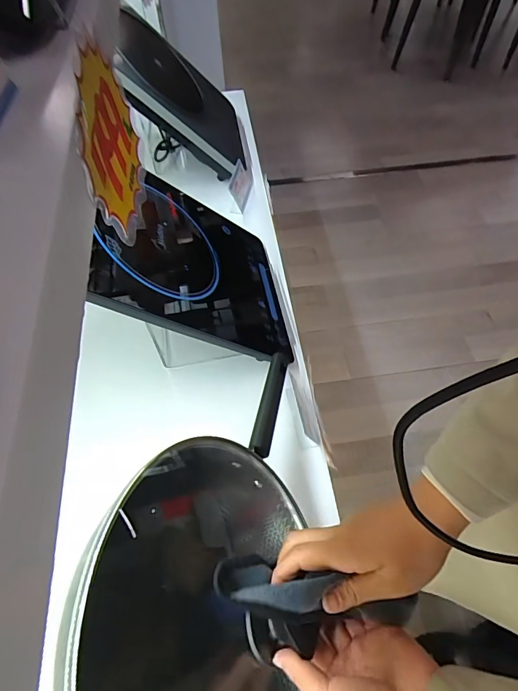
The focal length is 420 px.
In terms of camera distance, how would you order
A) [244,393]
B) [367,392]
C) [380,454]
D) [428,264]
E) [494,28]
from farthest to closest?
1. [494,28]
2. [428,264]
3. [367,392]
4. [380,454]
5. [244,393]

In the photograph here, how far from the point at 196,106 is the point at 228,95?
15.2 cm

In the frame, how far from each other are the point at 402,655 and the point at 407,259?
1.373 metres

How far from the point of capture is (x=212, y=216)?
2.394ft

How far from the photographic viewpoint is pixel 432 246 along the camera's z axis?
150.8cm

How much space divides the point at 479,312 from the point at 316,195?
2.491 feet

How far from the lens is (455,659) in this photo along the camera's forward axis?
2.720ft

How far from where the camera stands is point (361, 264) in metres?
1.502

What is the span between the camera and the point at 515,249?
1440 millimetres

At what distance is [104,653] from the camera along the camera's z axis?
0.377 meters

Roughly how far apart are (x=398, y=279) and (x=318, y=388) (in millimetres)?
526

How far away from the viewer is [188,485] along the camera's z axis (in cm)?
54.9

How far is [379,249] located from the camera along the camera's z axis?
1534mm

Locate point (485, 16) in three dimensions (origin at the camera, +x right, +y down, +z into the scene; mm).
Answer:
(1079, -1568, 1985)

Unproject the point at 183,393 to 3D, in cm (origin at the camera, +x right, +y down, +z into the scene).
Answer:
(-13.2, 8.4, 73.1)

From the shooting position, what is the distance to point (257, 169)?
0.954 metres

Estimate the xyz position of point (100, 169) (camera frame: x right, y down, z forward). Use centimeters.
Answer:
(-12.7, -14.1, 33.5)

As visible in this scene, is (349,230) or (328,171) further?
(328,171)

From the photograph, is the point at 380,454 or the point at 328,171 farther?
the point at 328,171

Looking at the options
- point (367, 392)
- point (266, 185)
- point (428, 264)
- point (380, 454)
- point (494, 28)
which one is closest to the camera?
point (266, 185)

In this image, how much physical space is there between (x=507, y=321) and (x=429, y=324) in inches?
8.90

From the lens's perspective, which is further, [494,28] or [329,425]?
[494,28]

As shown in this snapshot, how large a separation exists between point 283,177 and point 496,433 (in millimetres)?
1587
